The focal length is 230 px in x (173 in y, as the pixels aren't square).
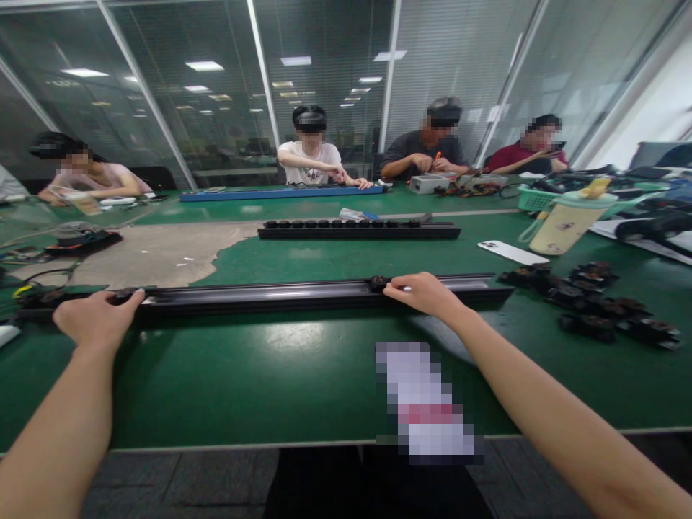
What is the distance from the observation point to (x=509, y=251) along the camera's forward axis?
2.066ft

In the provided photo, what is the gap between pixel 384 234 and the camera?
73.3 centimetres

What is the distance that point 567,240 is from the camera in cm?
57.6

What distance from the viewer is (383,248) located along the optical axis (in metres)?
0.671

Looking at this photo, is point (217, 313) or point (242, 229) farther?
point (242, 229)

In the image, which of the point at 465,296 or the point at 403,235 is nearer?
the point at 465,296

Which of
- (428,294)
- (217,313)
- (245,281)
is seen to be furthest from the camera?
(245,281)

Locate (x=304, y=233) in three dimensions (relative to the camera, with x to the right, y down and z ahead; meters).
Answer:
(-0.136, -0.113, 0.726)

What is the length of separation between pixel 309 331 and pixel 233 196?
1157mm

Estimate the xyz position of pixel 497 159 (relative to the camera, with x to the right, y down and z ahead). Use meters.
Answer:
(1.246, -1.097, 2.037)

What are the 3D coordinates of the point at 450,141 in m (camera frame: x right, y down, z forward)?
(0.630, -0.947, 1.470)

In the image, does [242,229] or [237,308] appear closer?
[237,308]

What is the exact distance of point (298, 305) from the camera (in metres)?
0.417

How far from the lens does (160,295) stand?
41.8 centimetres

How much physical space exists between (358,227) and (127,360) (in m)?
0.655

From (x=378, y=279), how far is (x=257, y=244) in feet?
1.492

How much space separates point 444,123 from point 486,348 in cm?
162.8

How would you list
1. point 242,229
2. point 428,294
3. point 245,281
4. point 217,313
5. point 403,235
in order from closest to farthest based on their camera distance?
point 428,294
point 217,313
point 245,281
point 403,235
point 242,229

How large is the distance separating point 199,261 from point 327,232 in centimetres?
38.9

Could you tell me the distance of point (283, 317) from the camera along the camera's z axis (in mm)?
401

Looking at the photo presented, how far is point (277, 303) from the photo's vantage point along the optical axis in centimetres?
41.5

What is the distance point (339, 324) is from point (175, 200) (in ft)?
4.727

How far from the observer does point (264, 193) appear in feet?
3.883
